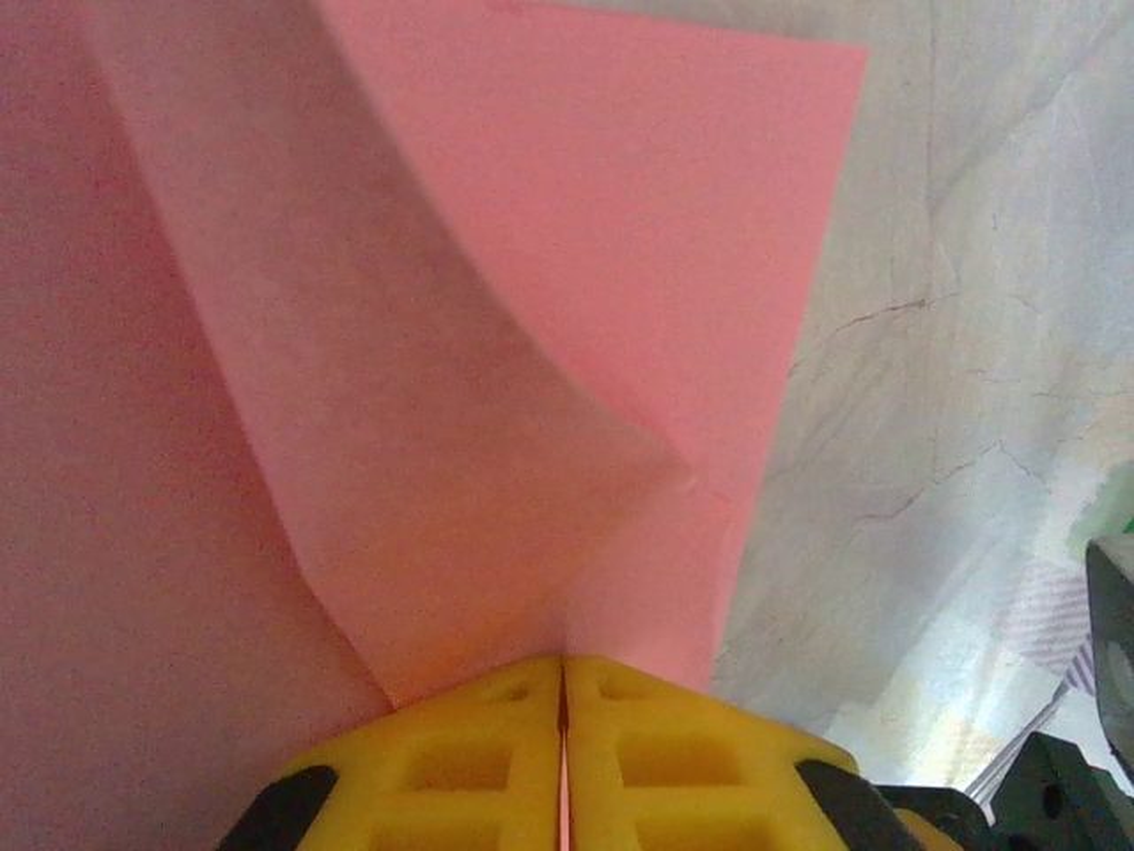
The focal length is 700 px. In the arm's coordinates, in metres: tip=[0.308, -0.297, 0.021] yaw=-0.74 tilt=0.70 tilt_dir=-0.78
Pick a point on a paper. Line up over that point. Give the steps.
Paper: at (489, 249)
Spot straight below the gripper: (551, 681)
Error right in the image ≈ -0.007 m
Error up in the image ≈ 0.060 m
Image right, in the arm's axes = (cos(yaw), sin(yaw)) = (cos(-0.74), sin(-0.74)) = (0.738, -0.674)
Image up, in the arm's axes = (-sin(yaw), cos(yaw)) = (0.674, 0.738)
Move = error right × image right + error up × image up = -0.007 × (0.738, -0.674) + 0.060 × (0.674, 0.738) = (0.035, 0.049) m
New position = tip + move = (0.308, -0.297) + (0.035, 0.049) = (0.343, -0.248) m
Distance to move = √(0.035² + 0.049²) = 0.060 m
Lined up before the move (within 0.02 m)? 0.060 ≥ 0.02, so no
